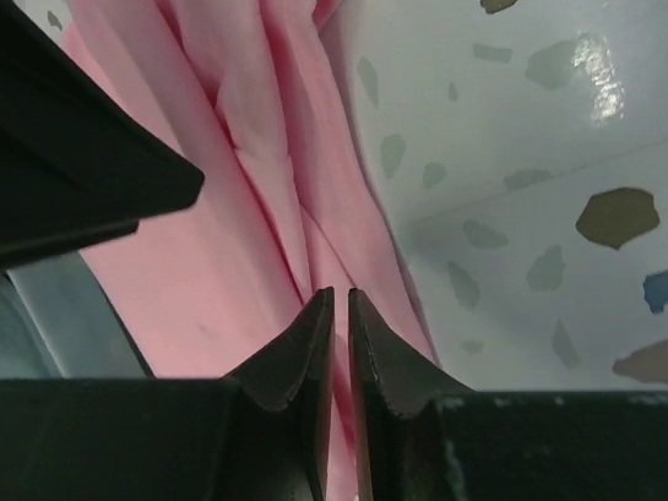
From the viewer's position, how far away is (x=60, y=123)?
0.12m

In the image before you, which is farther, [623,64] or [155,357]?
[155,357]

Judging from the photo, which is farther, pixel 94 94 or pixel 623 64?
pixel 94 94

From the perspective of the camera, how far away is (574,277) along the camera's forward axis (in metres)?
0.13

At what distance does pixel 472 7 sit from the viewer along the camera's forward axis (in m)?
0.12

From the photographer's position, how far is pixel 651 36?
95 millimetres

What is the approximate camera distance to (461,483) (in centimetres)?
3.2

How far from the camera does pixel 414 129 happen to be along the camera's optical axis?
0.475 ft

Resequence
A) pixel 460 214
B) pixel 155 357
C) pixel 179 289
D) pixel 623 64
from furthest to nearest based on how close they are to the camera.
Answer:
1. pixel 155 357
2. pixel 179 289
3. pixel 460 214
4. pixel 623 64

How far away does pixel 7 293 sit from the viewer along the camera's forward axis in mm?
964

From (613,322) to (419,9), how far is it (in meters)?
0.10

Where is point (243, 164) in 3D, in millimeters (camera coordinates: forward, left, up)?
(188, 35, 33)

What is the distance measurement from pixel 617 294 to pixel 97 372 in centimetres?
60.3

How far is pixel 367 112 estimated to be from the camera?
6.10 inches

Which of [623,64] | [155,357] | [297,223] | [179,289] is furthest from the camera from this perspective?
[155,357]

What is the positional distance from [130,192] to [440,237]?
9.2 cm

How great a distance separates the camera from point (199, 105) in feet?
0.61

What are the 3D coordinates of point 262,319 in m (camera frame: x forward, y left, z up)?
(0.207, 0.030, -0.029)

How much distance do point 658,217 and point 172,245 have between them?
0.19m

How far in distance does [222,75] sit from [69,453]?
0.16 meters

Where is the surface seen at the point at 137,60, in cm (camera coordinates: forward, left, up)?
(18.1, 7.4, 7.2)

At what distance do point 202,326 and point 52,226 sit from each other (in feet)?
0.47
